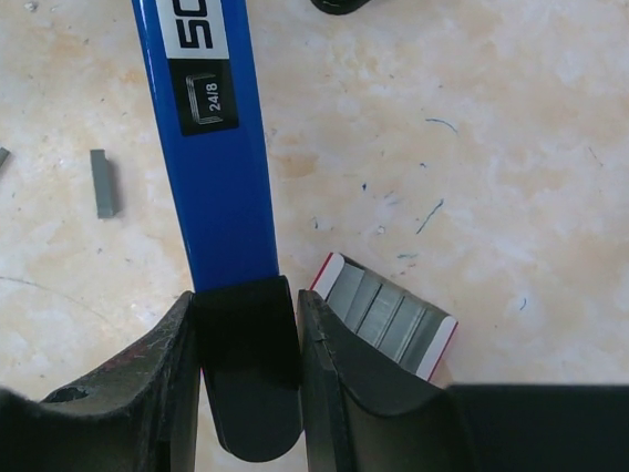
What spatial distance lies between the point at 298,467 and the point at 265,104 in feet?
0.641

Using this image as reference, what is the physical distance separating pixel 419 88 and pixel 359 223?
0.290ft

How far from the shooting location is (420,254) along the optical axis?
263 mm

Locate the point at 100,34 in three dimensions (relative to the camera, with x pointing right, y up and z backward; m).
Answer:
(-0.131, 0.123, -0.279)

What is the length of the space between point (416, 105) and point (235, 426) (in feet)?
0.698

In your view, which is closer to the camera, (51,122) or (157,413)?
(157,413)

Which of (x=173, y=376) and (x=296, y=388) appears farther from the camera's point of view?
(x=296, y=388)

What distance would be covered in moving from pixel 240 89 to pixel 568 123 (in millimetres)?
236

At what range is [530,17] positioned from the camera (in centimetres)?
29.7

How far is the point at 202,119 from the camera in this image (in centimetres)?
11.1

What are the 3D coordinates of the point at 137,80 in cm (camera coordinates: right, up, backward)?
(-10.5, 9.2, -27.4)

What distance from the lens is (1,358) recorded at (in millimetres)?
238

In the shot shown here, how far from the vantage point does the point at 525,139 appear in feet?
0.919

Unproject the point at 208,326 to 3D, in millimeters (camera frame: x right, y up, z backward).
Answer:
(-28, -24, -123)

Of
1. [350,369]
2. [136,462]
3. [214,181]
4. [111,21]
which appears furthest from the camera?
[111,21]

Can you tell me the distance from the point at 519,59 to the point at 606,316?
0.151m

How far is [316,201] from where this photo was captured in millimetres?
266

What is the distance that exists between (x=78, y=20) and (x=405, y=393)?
30.4 cm

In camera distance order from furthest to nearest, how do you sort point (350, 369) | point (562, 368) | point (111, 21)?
1. point (111, 21)
2. point (562, 368)
3. point (350, 369)

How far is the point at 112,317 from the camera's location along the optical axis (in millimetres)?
246

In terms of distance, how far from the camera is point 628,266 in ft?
0.880

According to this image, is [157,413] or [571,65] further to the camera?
[571,65]

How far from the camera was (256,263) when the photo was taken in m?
0.126
